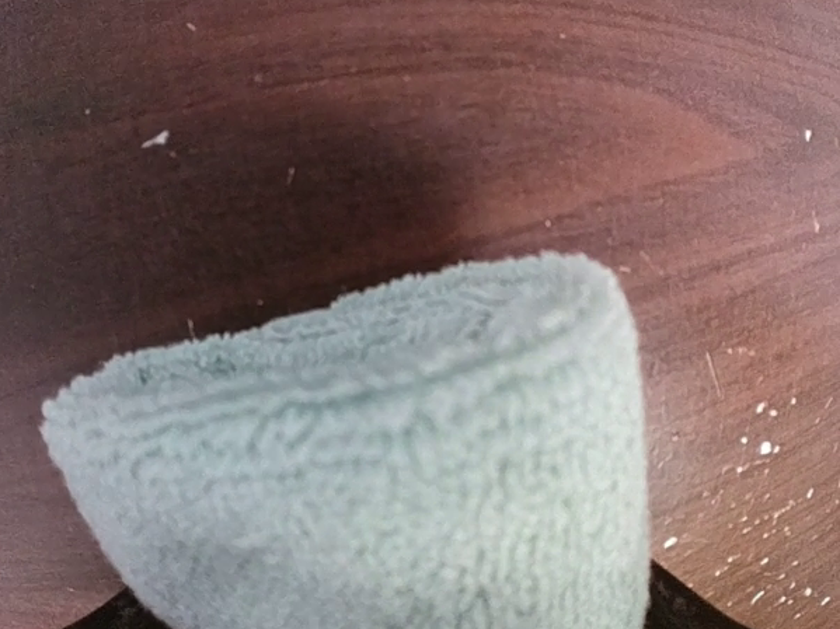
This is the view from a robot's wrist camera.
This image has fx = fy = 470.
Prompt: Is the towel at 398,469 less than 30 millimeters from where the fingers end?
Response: no

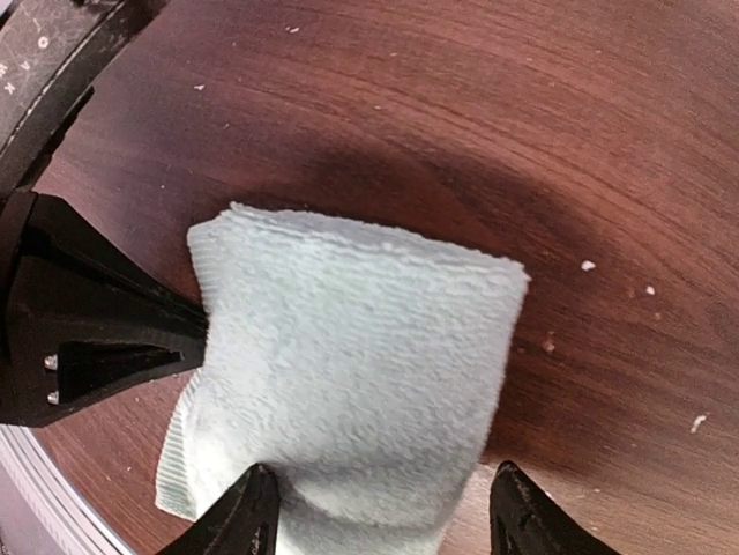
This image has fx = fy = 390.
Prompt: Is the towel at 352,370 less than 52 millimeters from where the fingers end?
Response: yes

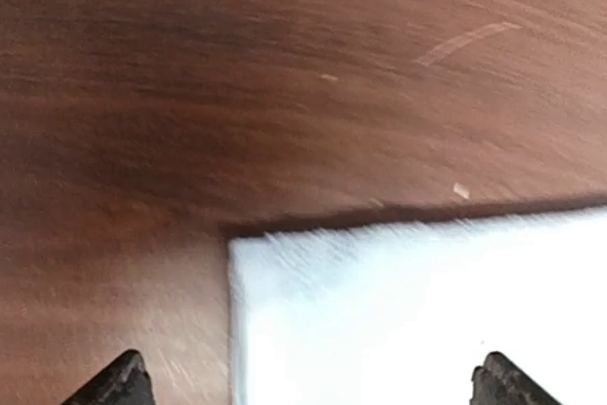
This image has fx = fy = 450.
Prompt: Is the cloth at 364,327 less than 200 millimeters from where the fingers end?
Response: yes

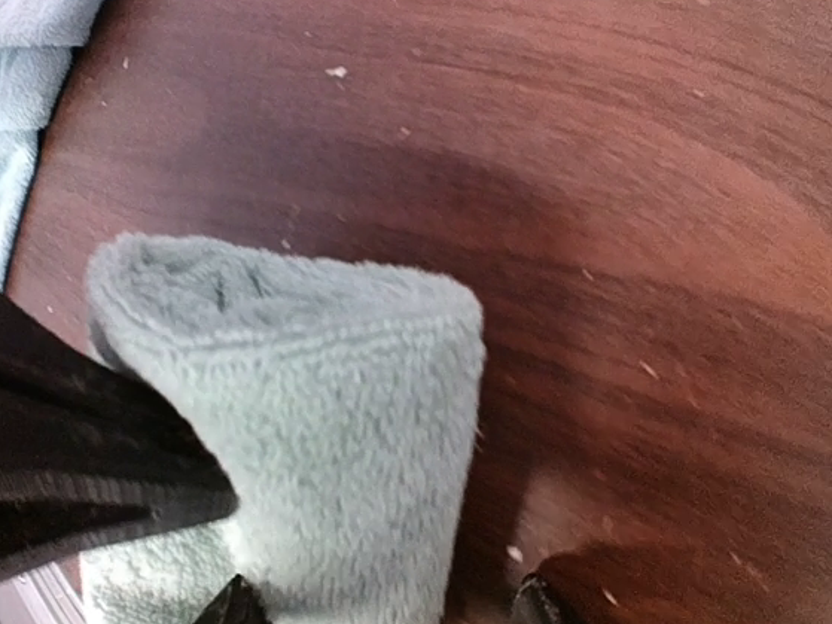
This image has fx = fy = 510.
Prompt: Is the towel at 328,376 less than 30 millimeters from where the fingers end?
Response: no

